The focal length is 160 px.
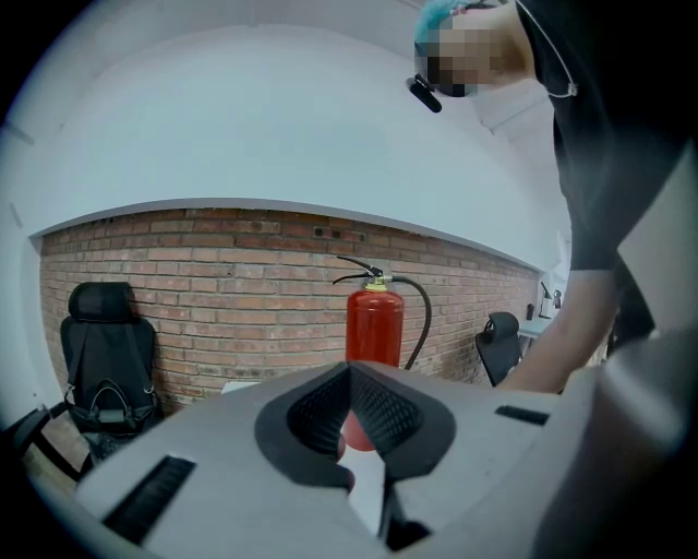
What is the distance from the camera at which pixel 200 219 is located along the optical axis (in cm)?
50.0

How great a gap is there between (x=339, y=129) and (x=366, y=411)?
0.812 meters

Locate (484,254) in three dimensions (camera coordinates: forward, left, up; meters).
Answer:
(1.060, -1.058, 0.193)

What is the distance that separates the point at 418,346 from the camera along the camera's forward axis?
14.93 inches

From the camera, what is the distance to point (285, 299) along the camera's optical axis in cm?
61.5

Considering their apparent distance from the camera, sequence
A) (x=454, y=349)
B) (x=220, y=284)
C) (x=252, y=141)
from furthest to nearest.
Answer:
(x=454, y=349) → (x=220, y=284) → (x=252, y=141)

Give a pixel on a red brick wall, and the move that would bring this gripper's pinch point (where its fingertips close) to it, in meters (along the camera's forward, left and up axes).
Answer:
(219, 273), offset (0.424, 0.495, 0.077)

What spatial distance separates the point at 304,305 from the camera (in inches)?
25.15

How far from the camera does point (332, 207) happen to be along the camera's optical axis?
1.767ft

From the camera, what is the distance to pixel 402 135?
62.5cm

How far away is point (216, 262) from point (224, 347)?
33.3cm

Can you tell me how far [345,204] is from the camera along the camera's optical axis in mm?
540

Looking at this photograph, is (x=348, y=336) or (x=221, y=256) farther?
(x=221, y=256)

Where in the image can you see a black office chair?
[104,355]

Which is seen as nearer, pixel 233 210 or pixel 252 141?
pixel 252 141

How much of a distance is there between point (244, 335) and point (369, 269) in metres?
0.546

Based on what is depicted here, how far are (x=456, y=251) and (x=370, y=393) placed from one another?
3.637 ft

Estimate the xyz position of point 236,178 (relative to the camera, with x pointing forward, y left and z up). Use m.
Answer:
(0.418, 0.358, 0.324)

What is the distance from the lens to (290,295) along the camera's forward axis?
622 millimetres
